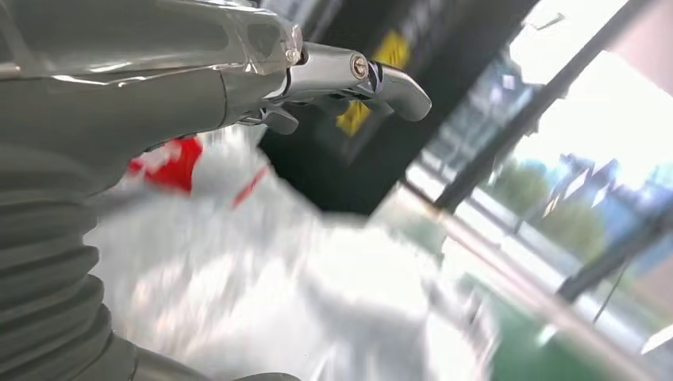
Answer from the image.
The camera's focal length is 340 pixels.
From this vantage point, how far off is the spot at (316, 116)? Measure in inches. Reply in plain English. 13.2 inches, roughly.
Not the pixel distance, the real one: how far is the spot at (375, 121) from the spot at (316, 116)? Measure in inches. Reply in plain English. roughly 2.4 inches
distance from camera to the spot at (375, 121)? Measure in inches. Reply in plain English. 12.6 inches or so.
